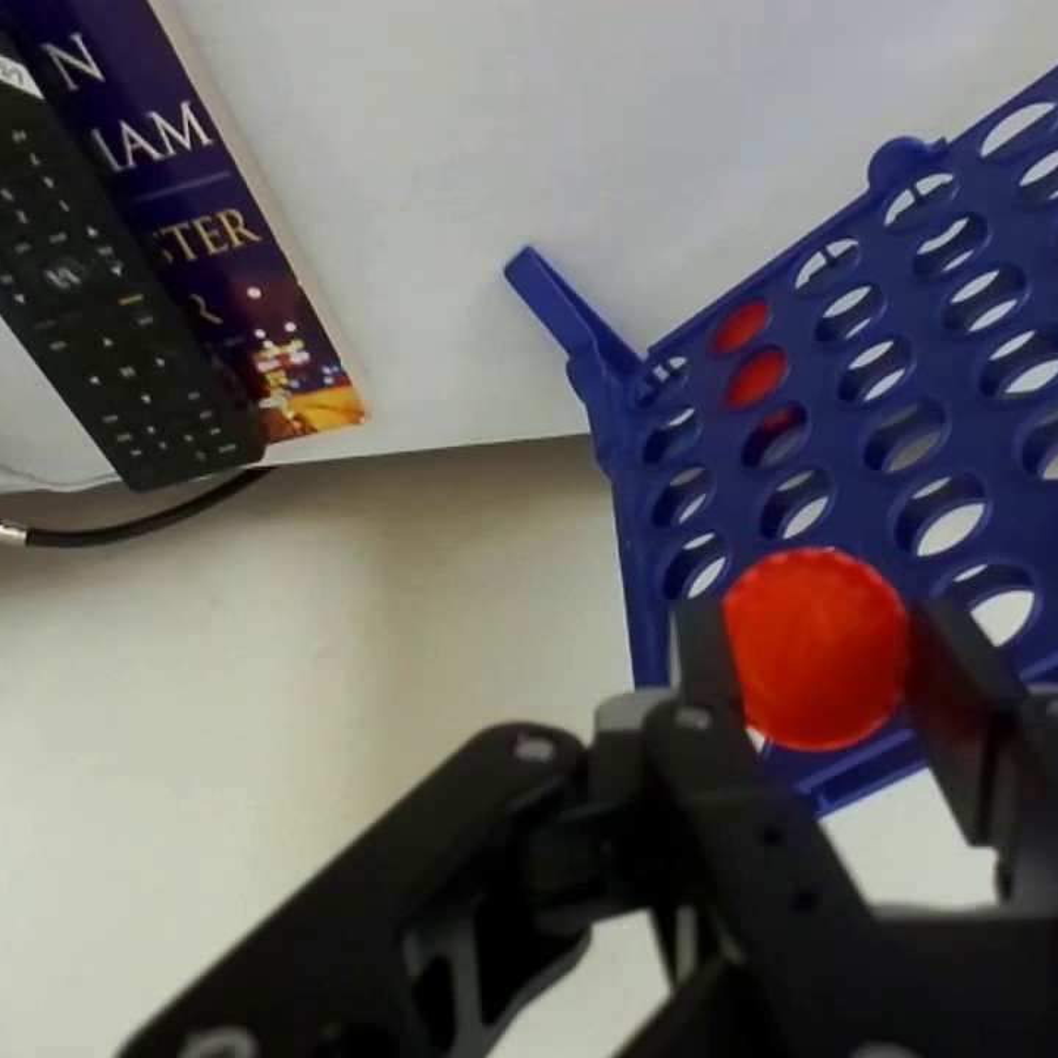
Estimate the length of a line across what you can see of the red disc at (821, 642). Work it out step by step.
Real size ≈ 3.1 cm
Edges: (801, 548), (844, 748)
Size in the image = sqrt((844 - 801)^2 + (748 - 548)^2) = 205 px
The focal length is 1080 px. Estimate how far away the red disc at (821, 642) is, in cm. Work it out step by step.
Distance = focal length * real size / size in the image = 1080 * 3.1 / 205 = 16.3 cm
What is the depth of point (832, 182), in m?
0.408
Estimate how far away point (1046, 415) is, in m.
0.257
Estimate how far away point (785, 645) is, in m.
0.163
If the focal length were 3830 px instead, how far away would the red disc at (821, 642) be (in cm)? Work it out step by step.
Distance = focal length * real size / size in the image = 3830 * 3.1 / 205 = 57.9 cm
